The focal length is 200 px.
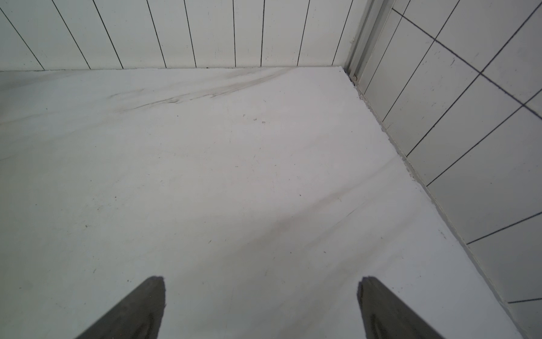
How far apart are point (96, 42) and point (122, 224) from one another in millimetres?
338

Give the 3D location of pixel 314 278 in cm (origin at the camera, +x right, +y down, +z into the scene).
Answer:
(3.8, 9.0, 18.1)

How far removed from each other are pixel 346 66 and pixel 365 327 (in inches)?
17.88

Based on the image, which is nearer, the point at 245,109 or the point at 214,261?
the point at 214,261

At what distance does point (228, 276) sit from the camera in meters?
0.174

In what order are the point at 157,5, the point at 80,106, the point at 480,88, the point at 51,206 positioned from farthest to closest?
the point at 157,5 → the point at 80,106 → the point at 480,88 → the point at 51,206

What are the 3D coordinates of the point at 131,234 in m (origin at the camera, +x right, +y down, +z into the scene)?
(-0.131, 0.057, 0.186)

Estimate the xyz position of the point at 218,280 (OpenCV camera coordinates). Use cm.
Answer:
(-4.5, 8.8, 17.1)

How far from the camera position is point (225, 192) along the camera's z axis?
0.730 feet

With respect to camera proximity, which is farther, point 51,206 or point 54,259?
point 51,206

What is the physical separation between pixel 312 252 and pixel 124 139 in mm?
259

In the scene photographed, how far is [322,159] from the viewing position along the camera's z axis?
10.50 inches

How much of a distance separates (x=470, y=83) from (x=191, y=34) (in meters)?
0.410

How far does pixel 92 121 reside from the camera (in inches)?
10.56

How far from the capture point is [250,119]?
301 millimetres

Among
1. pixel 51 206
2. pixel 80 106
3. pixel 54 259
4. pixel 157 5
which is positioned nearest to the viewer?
pixel 54 259

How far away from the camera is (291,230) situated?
8.04 inches

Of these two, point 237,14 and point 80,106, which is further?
point 237,14

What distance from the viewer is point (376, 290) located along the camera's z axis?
86 mm

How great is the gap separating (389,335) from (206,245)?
15.2 centimetres

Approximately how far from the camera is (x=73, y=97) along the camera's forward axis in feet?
0.972

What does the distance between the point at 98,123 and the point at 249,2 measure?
0.290 meters

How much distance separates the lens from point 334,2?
0.362m
